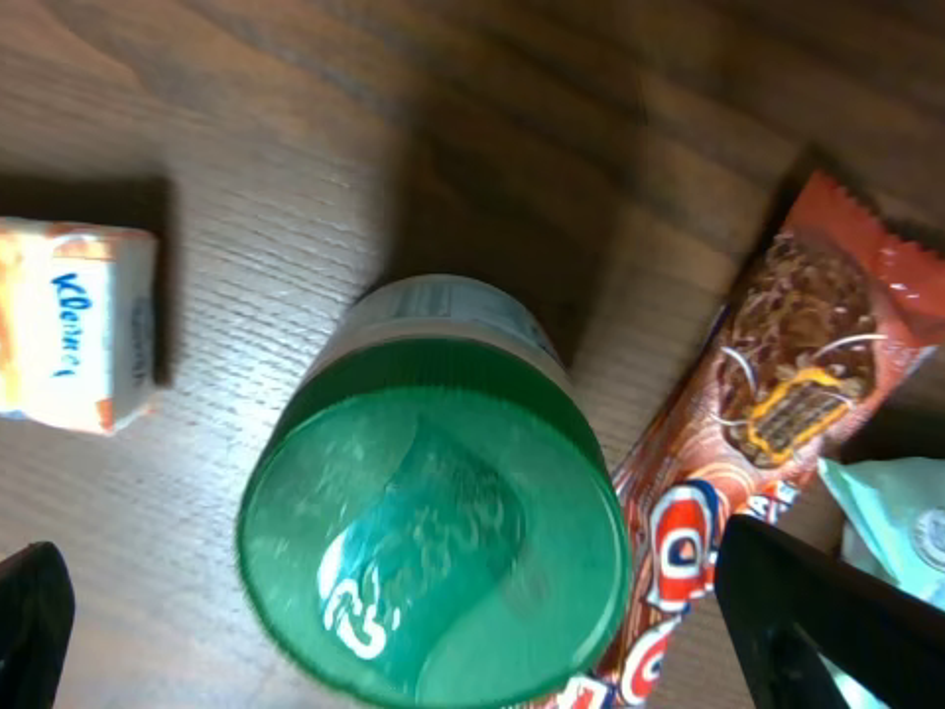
At which pixel can you see the green-lidded jar, and how far away, in cm?
=> (434, 520), 10.2 centimetres
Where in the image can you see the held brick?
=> No held brick in this image.
